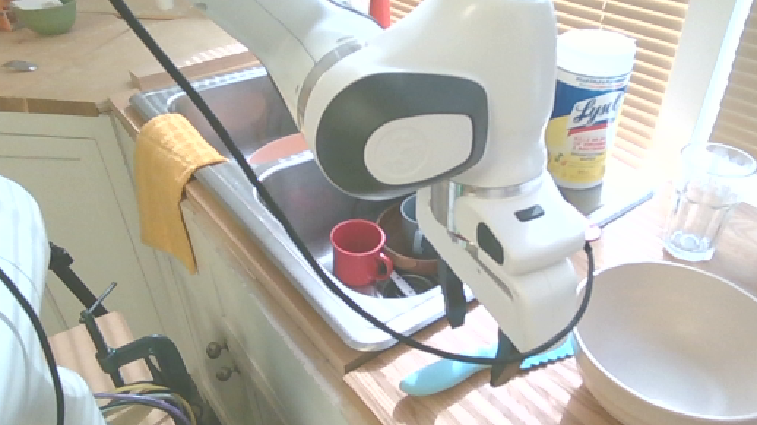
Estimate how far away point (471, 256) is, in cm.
47.3
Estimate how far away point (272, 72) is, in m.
0.417
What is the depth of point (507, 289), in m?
0.432
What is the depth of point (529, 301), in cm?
39.6
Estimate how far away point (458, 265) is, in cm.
50.3
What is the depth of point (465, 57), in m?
0.342
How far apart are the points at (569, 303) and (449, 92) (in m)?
0.180
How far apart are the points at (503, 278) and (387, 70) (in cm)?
18.8
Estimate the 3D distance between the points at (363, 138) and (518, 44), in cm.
11.1
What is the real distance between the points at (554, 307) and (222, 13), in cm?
30.2
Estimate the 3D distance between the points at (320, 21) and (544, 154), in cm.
18.5
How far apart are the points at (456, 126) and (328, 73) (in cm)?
8.4
